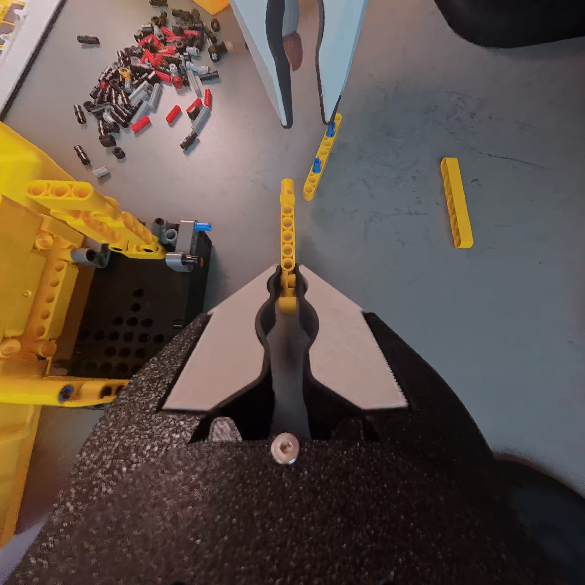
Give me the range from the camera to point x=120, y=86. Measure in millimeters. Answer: 202 millimeters.
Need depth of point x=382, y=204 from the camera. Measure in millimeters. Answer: 179 millimeters.
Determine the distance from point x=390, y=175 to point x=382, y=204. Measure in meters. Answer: 0.026 meters.
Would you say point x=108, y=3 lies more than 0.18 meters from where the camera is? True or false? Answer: True.
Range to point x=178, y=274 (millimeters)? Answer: 140 millimeters.
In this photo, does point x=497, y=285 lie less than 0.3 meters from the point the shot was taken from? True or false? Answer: True.
